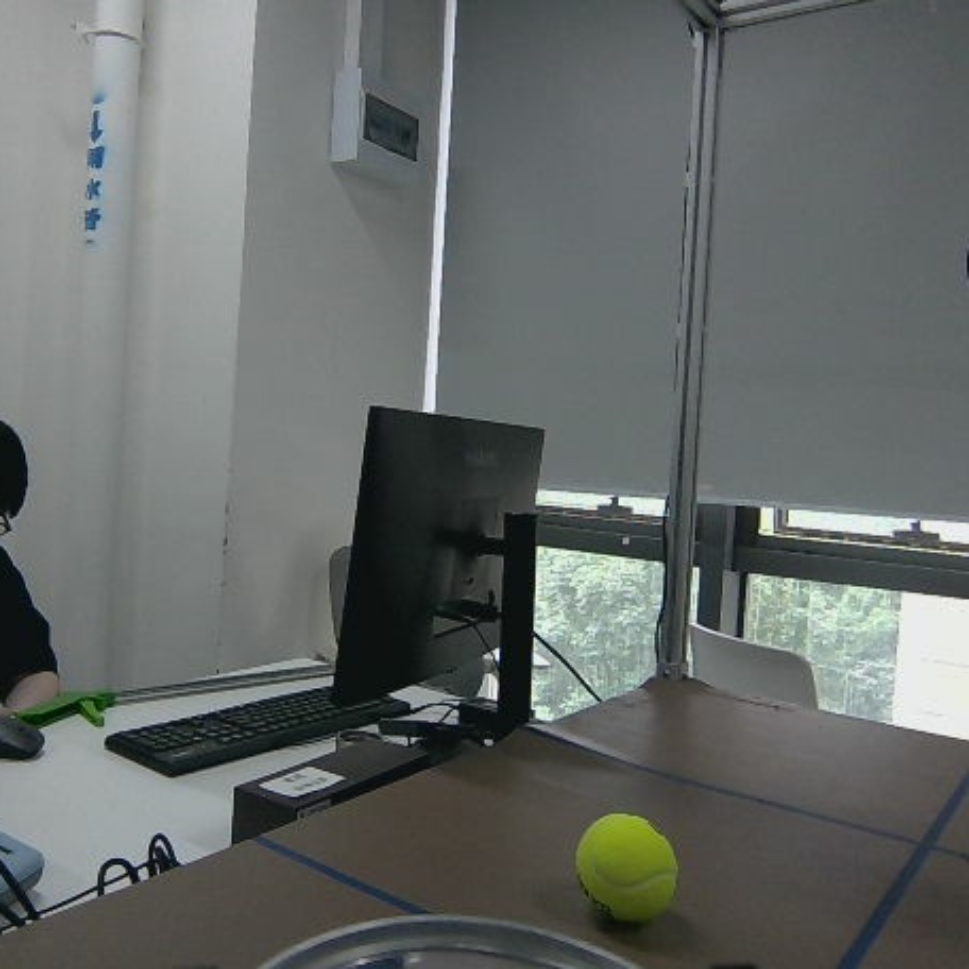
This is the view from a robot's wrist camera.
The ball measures 6.6 cm across.
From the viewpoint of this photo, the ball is 65.2 cm away.
